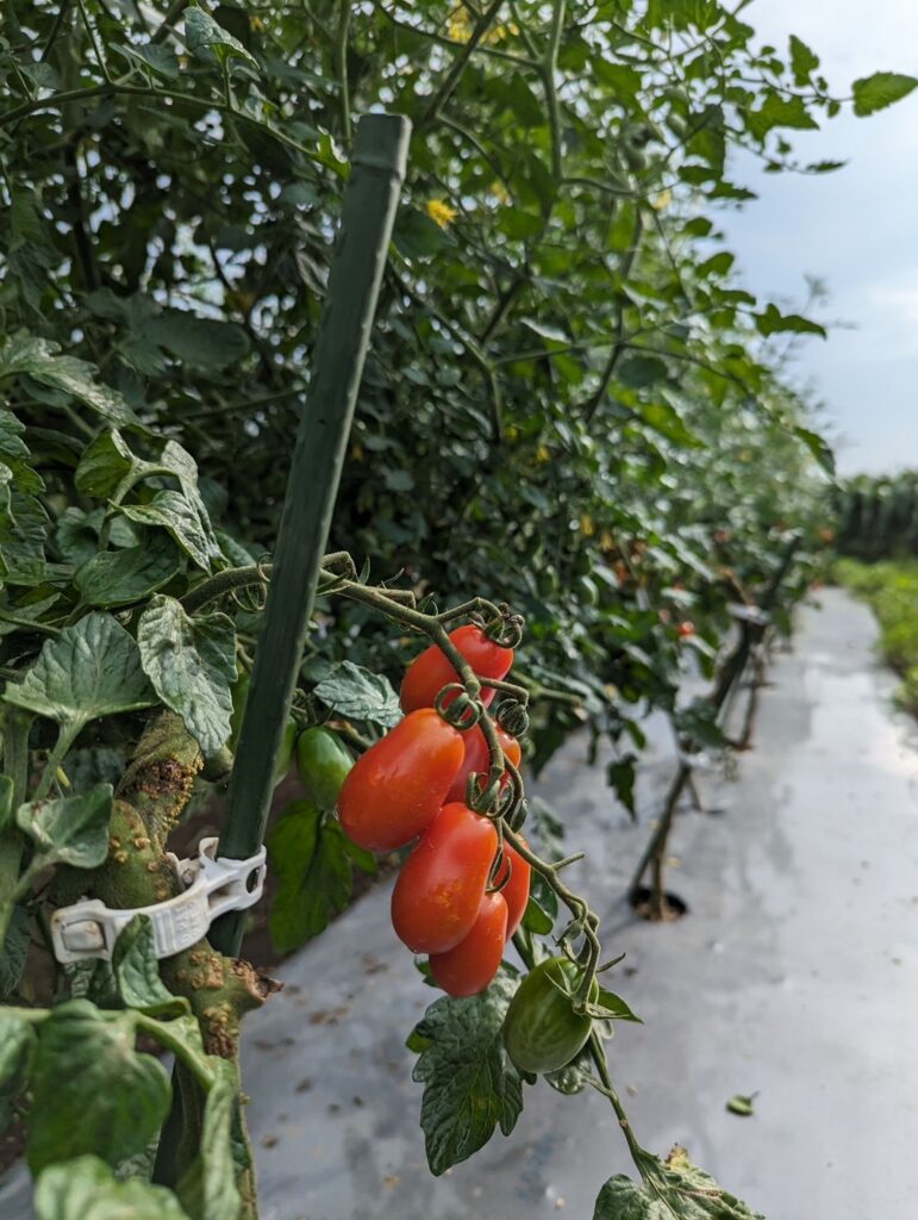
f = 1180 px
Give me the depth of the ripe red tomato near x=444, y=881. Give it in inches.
13.6 inches.

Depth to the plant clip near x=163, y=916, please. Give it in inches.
Roughly 11.9 inches.

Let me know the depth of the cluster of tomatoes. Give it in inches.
The cluster of tomatoes sits about 14.1 inches away.

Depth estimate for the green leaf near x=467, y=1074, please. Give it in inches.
The camera is 15.9 inches from the green leaf near x=467, y=1074.

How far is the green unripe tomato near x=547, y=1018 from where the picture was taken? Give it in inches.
Somewhere near 15.1 inches.

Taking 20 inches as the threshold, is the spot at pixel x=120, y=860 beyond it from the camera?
No.

